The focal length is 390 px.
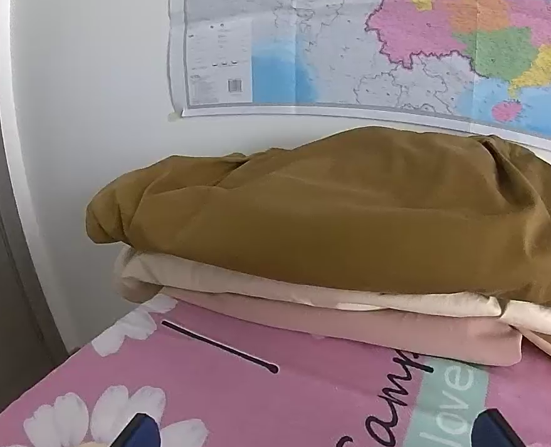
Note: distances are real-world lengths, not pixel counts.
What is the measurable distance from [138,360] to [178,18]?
1.905 feet

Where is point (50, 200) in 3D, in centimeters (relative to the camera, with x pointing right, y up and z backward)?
(-65.9, 10.2, -100.5)

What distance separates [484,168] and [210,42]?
0.487m

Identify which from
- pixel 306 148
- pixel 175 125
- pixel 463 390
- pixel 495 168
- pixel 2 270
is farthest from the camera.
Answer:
pixel 2 270

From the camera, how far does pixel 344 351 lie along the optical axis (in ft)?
0.903

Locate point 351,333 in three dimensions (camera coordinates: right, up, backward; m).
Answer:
(0.058, -0.083, -0.280)

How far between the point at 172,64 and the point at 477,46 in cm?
49.0

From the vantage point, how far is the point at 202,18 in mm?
582

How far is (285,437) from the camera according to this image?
0.671 ft

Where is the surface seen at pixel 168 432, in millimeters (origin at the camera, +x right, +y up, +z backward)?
(-70, -126, -209)

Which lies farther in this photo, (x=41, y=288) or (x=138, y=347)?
(x=41, y=288)

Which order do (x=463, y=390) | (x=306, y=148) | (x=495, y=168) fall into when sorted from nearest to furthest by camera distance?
(x=463, y=390)
(x=495, y=168)
(x=306, y=148)

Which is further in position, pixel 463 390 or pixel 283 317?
pixel 283 317

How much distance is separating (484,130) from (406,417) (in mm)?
368

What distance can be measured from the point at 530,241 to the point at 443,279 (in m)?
0.065

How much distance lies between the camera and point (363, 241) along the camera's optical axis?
242mm

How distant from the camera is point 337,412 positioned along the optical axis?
8.65 inches

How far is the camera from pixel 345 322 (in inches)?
11.04

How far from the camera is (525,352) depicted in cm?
25.4

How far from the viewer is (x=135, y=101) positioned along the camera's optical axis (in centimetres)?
71.4

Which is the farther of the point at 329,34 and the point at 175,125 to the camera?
the point at 175,125

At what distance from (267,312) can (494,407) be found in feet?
0.622

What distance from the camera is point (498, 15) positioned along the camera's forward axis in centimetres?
36.8
